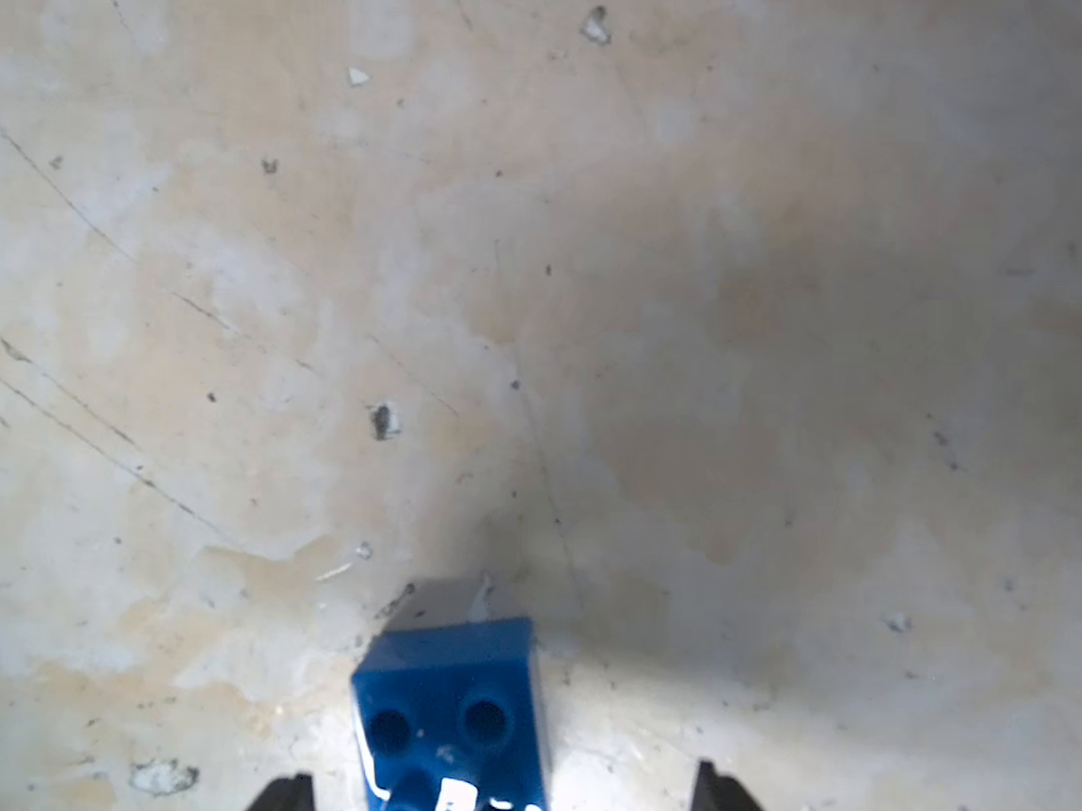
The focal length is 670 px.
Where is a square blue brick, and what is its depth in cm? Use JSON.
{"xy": [442, 683], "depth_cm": 11.1}
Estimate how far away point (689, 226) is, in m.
0.12
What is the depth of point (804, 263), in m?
0.12
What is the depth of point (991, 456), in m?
0.12
